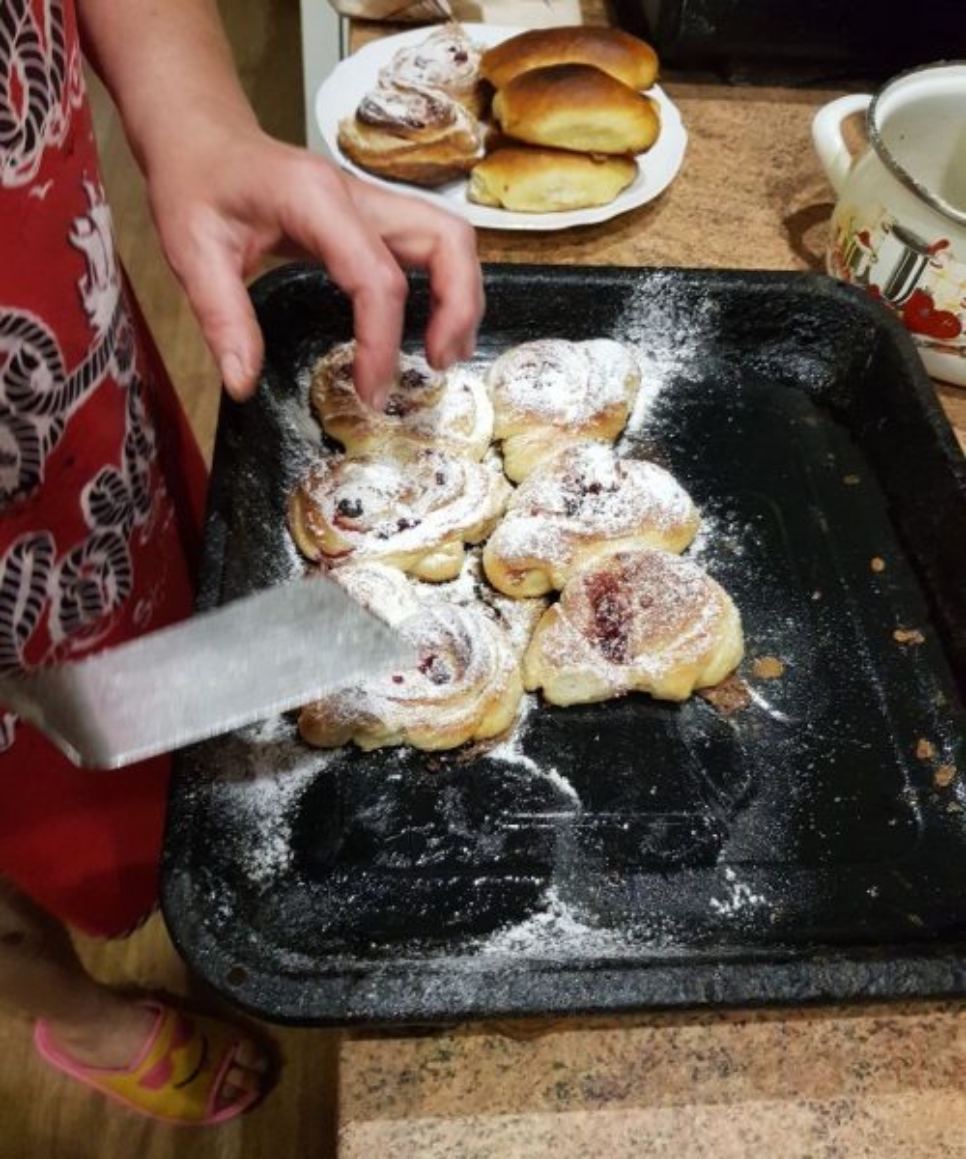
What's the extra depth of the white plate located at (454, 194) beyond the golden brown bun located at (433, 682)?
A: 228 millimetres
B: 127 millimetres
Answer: A
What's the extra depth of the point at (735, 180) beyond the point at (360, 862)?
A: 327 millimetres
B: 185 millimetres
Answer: A
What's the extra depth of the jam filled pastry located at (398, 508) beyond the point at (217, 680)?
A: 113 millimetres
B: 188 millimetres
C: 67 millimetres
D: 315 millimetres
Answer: B
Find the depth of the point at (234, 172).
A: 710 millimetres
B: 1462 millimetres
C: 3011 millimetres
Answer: A
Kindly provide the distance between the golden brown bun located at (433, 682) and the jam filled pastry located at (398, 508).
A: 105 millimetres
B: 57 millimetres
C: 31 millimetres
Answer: A
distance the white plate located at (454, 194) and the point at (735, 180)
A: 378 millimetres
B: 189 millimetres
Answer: B
